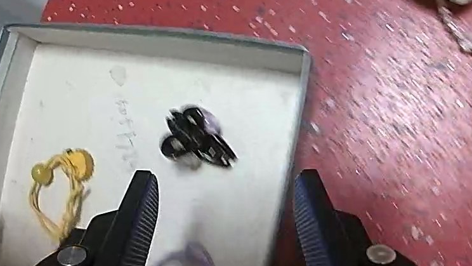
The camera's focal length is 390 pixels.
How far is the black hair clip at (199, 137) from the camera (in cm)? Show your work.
True size ≈ 2.3 cm
Endpoints: (197, 157), (204, 109)
Size in pixels = √((204 - 197)² + (157 - 109)²) = 49 px
Depth = focal length × true size / size in pixels = 390 × 2.3 / 49 = 18.3 cm
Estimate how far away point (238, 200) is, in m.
0.188
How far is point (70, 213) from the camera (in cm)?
21.2
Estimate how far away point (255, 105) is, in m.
0.198
